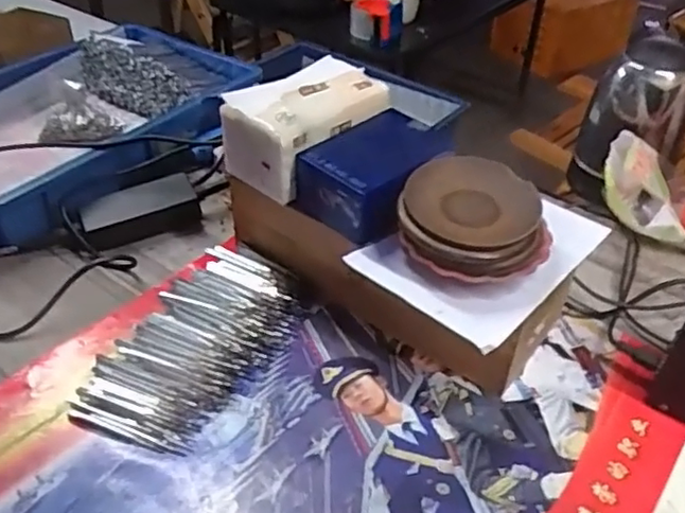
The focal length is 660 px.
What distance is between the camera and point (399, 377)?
619mm

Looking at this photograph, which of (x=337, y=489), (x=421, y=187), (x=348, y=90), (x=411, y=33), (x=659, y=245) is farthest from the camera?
(x=411, y=33)

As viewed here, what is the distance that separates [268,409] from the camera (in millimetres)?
582

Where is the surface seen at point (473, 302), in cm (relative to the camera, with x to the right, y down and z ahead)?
(11.1, 3.9, 56.1)

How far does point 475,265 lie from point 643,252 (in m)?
0.318

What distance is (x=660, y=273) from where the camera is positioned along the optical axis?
28.89 inches

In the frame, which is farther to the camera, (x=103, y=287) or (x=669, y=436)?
(x=103, y=287)

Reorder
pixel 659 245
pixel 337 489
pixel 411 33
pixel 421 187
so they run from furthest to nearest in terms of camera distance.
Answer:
pixel 411 33, pixel 659 245, pixel 421 187, pixel 337 489

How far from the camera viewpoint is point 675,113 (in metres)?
0.893

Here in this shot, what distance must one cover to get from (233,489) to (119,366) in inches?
6.08

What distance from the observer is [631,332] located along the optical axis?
0.665 metres

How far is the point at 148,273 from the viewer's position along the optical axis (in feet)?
2.338

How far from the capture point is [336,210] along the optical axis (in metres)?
0.610

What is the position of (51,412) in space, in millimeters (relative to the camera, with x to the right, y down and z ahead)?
(-247, 133, 562)

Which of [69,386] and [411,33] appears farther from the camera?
[411,33]

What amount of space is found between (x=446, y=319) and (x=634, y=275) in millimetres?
299

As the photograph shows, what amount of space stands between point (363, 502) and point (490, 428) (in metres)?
0.134

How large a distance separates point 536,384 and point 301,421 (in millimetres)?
221

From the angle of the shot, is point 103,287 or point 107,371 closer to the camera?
point 107,371

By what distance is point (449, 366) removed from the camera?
2.053 feet

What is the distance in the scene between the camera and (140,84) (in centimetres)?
90.0

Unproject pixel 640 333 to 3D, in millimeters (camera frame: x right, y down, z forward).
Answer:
(302, 78, 668)

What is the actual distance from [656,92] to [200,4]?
1458 millimetres
